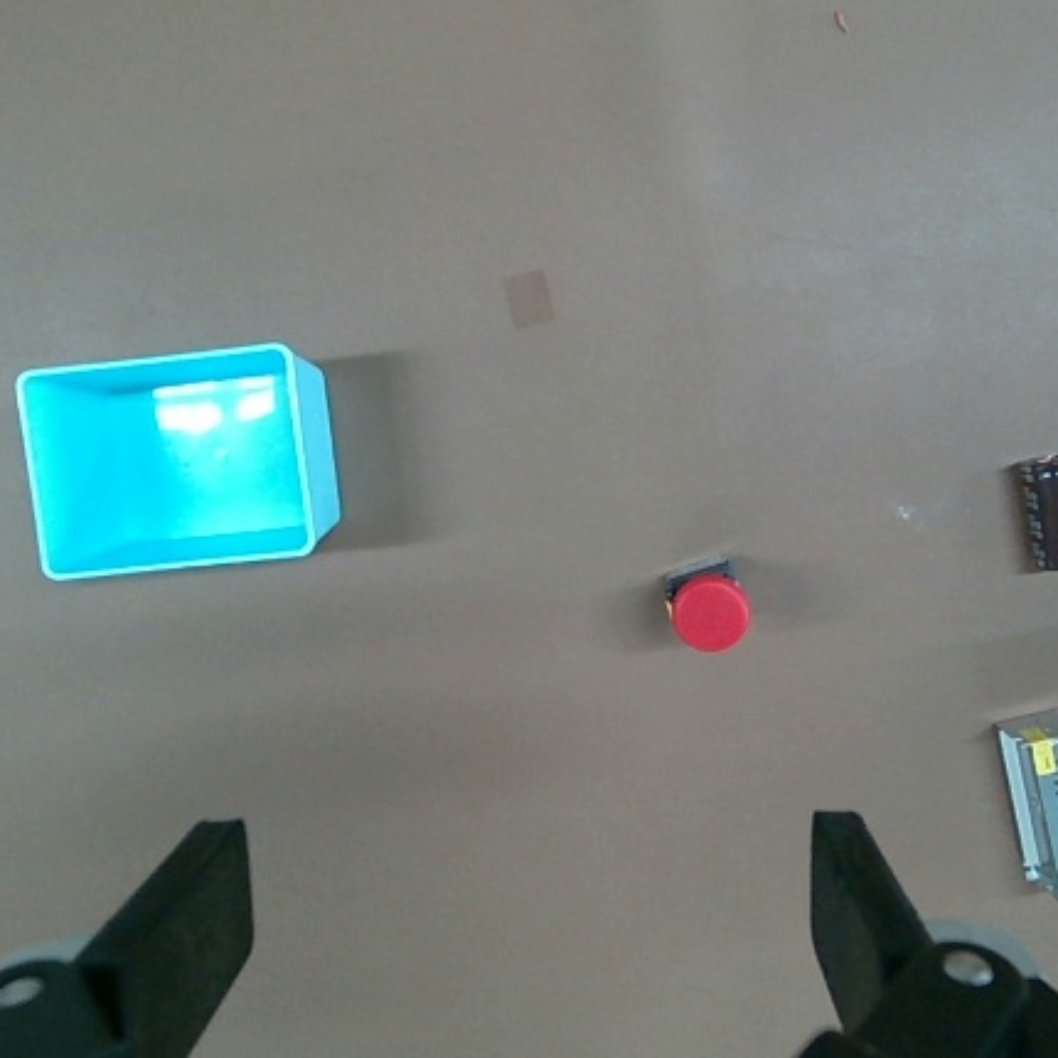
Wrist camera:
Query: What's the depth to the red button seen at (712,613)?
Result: About 0.476 metres.
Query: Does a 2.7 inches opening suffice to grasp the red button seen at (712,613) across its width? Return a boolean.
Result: True
